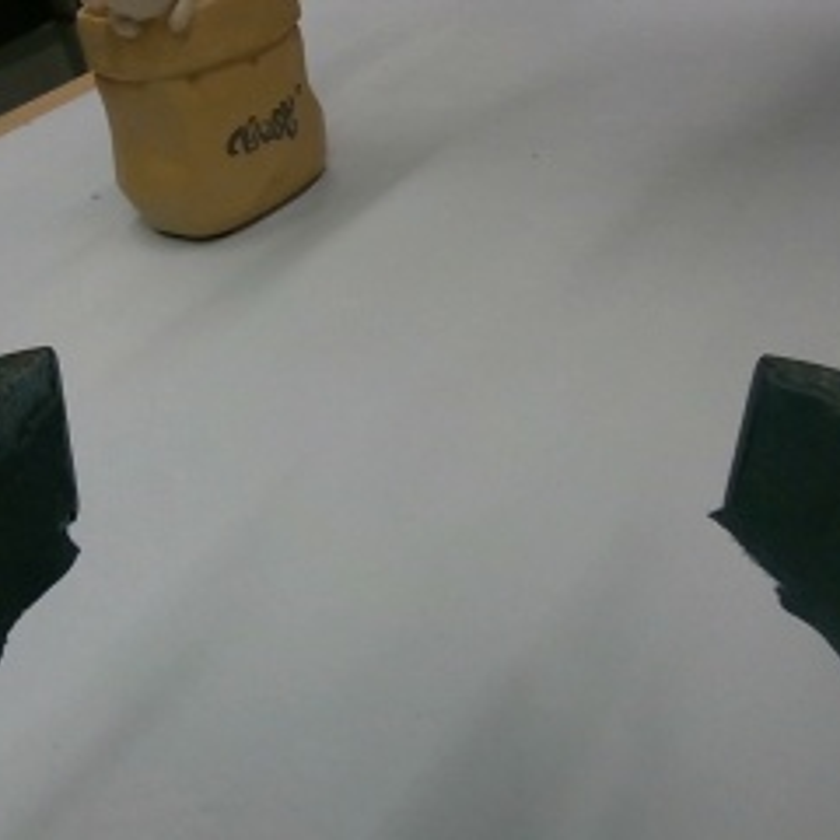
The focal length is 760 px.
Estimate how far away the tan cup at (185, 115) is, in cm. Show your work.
Physical span ≈ 7.3 cm
Endpoints: (114, 131), (309, 89)
Apparent span = sqrt((309 - 114)^2 + (131 - 89)^2) = 199 px
Distance from the camera = focal length * physical span / apparent span = 760 * 7.3 / 199 = 27.9 cm
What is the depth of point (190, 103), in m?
0.256
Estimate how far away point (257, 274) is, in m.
0.267
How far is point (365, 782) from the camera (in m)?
0.135
